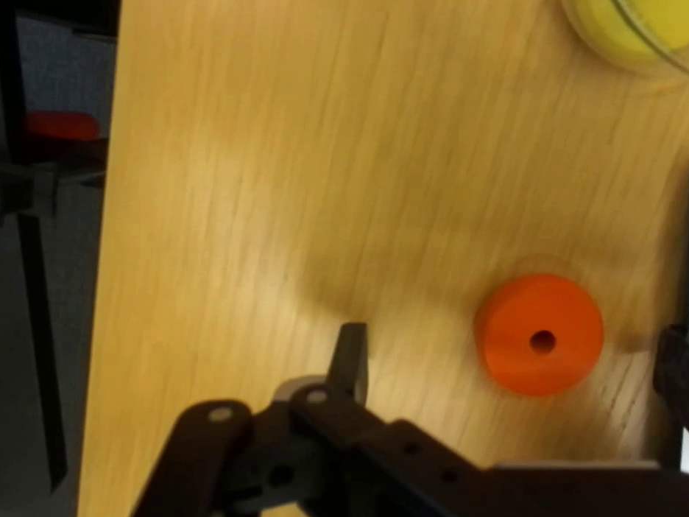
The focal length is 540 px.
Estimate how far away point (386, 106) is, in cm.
14.7
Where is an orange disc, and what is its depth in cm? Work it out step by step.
Position in the image: (539, 321)
Edges: (484, 362), (596, 306)
Size in pixels = sqrt((596 - 484)**2 + (362 - 306)**2) = 125 px
Physical size ~ 3.6 cm
Depth = focal length * physical size / size in pixels = 540 * 3.6 / 125 = 15.6 cm
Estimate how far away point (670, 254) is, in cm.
16.0
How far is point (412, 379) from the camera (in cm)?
17.1
